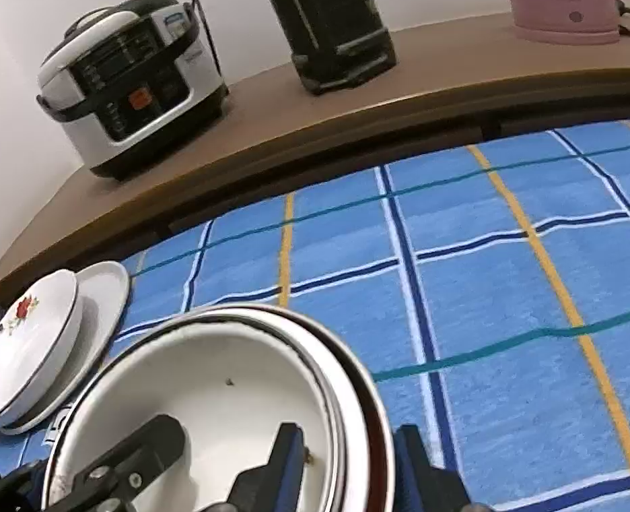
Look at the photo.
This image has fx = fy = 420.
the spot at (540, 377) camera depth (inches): 6
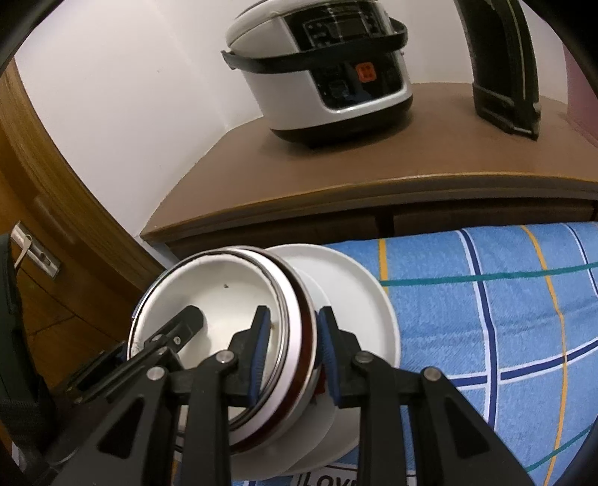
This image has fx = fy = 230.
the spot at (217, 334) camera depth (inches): 6
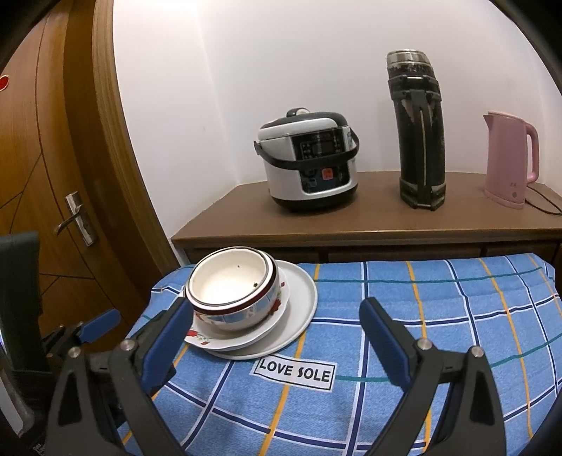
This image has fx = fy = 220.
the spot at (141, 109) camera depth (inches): 15
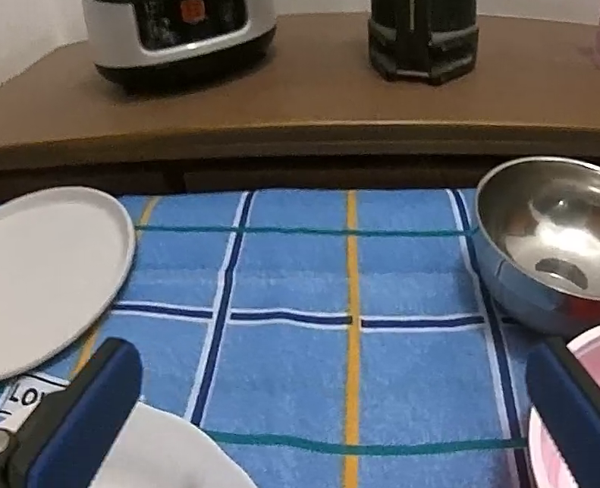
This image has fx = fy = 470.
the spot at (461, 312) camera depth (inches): 10
